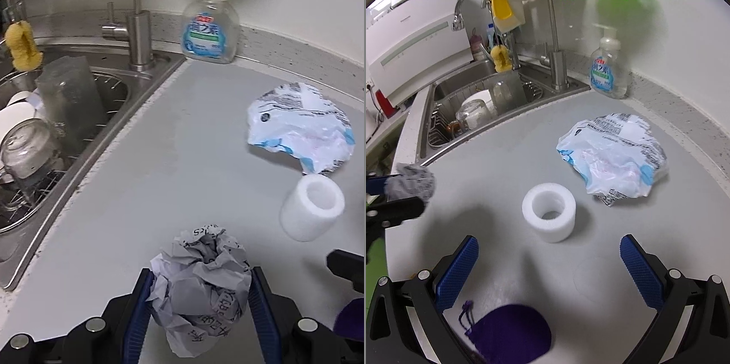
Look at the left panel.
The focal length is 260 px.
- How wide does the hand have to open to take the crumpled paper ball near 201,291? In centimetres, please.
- 4.6 cm.
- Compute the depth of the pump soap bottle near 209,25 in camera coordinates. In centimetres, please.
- 30.8 cm.
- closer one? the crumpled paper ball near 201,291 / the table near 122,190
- The crumpled paper ball.
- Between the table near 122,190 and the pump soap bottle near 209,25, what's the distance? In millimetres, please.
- 270 mm.
